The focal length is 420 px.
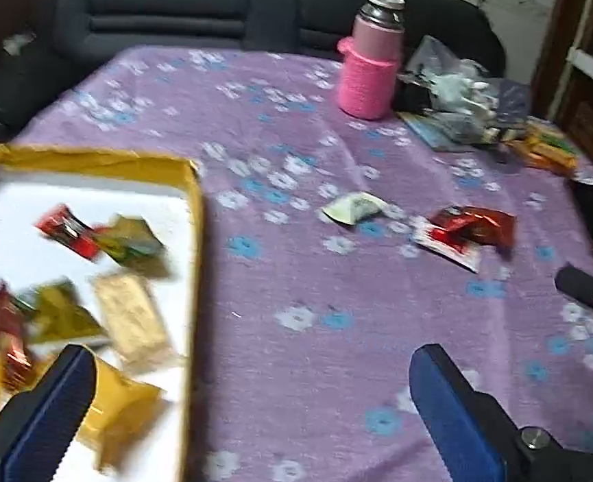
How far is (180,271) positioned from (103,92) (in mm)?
362

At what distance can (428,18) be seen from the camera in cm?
140.1

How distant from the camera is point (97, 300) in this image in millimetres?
280

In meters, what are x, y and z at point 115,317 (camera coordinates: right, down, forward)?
(-0.122, 0.052, 0.266)

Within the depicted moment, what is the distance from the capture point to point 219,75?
641 millimetres

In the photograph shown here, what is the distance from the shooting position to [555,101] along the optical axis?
1.507 meters

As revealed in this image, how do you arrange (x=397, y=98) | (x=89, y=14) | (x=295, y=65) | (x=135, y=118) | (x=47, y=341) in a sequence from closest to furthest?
(x=47, y=341), (x=135, y=118), (x=397, y=98), (x=295, y=65), (x=89, y=14)

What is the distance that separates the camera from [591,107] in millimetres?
1146

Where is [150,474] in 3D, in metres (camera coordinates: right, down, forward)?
(-0.079, 0.132, 0.201)

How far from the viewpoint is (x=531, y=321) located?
1.137ft

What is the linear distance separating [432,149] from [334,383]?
38.5 cm

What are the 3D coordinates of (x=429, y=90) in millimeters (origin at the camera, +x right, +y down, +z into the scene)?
(215, -235, 617)

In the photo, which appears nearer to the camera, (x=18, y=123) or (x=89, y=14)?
(x=18, y=123)

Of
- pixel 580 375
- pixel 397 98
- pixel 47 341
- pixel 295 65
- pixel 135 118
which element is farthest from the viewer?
pixel 295 65

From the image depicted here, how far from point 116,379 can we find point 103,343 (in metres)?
0.050

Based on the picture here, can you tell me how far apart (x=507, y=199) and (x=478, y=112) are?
22.3 centimetres

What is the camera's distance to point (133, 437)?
0.705 feet

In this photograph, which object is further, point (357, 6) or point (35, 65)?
point (357, 6)

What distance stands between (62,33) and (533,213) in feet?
5.275

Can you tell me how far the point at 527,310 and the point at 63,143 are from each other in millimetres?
518

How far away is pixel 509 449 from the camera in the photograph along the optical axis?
7.2 centimetres

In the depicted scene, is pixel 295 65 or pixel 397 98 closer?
pixel 397 98

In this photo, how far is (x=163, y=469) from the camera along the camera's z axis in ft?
0.672
